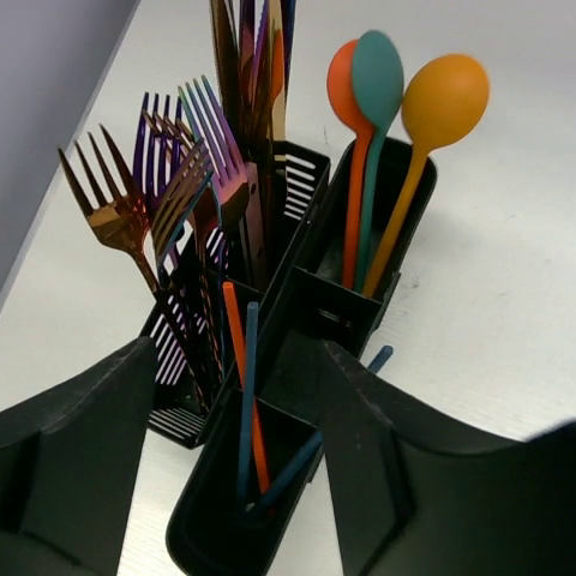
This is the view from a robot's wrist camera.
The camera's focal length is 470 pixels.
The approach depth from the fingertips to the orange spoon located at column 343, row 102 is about 0.138 meters.
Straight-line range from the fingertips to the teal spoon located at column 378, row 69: 0.160 meters.
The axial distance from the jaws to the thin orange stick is 0.034 meters.
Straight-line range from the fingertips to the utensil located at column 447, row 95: 0.159 meters.
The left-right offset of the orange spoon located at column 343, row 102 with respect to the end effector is 0.050 meters right.
